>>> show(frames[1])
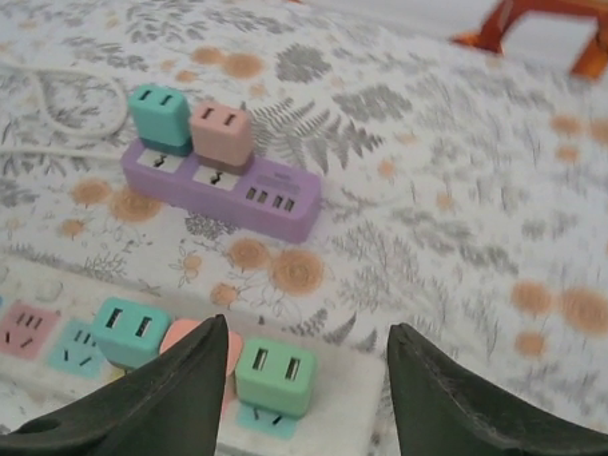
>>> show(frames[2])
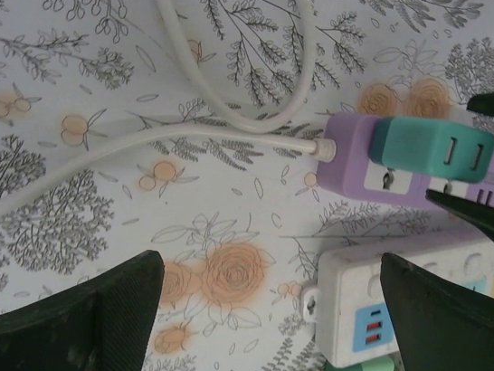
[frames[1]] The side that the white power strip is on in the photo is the left.
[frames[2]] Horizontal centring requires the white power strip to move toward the left.
